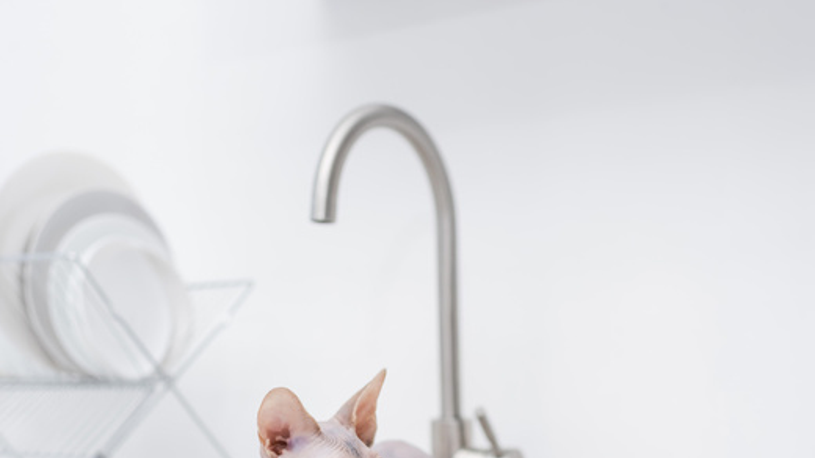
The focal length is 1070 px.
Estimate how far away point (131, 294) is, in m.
1.466
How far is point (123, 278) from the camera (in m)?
1.458
